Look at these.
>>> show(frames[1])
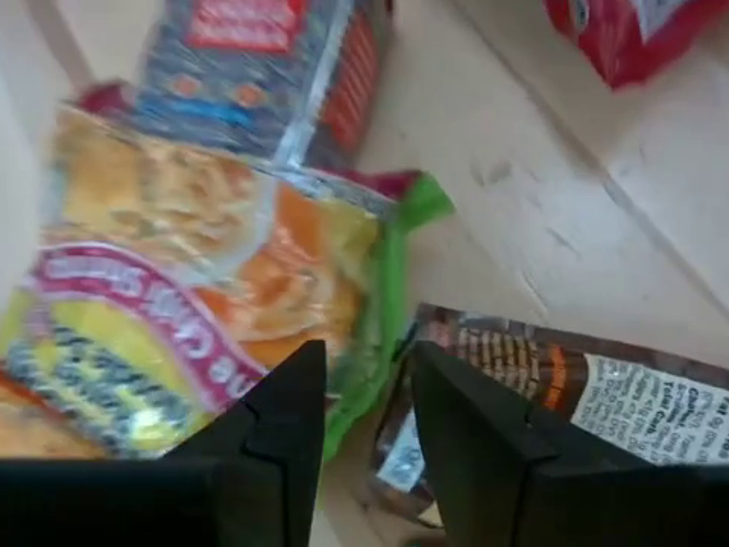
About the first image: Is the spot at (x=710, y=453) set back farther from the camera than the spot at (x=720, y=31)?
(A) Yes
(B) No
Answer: B
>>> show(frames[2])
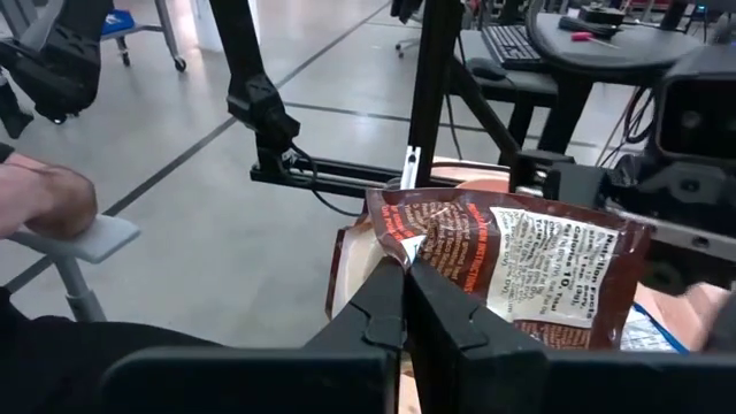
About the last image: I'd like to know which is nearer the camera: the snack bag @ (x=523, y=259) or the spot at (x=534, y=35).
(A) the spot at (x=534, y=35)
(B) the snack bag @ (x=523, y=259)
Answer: B
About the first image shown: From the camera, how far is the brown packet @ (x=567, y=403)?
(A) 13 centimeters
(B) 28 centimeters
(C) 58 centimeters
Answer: A
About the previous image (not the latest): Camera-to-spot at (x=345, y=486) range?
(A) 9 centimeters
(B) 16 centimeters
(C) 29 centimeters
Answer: B
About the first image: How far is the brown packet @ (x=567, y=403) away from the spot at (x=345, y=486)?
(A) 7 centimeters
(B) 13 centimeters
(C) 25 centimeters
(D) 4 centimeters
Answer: A
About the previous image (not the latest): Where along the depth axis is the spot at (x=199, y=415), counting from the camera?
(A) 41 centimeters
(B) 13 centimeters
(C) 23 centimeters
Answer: B
